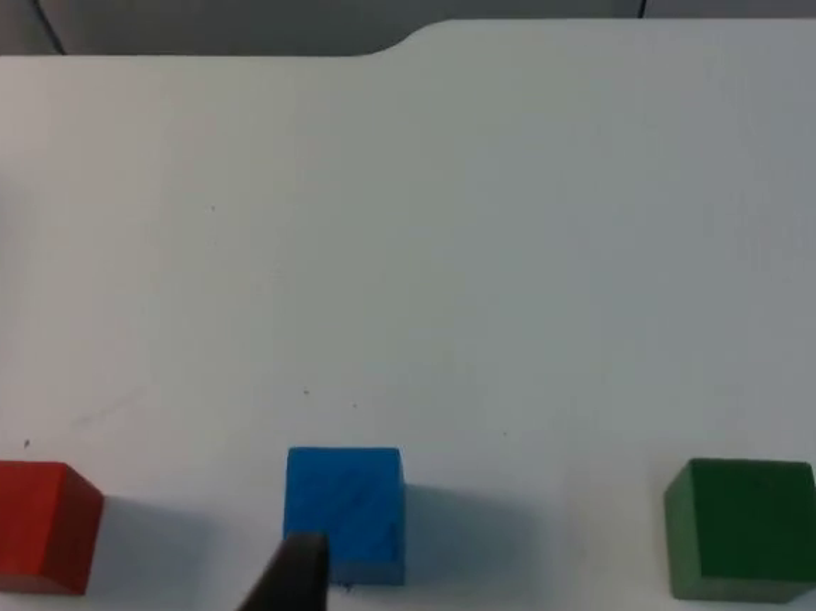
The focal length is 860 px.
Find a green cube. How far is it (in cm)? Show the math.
Pixel: (741, 528)
Edge pixels: (739, 460), (739, 601)
Span in pixels = 601 - 460 = 141 px
Physical span ≈ 6.2 cm
Depth = focal length * physical span / span in pixels = 860 * 6.2 / 141 = 37.8 cm
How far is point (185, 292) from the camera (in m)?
0.483
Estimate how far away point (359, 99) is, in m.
0.533
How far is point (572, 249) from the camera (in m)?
0.472
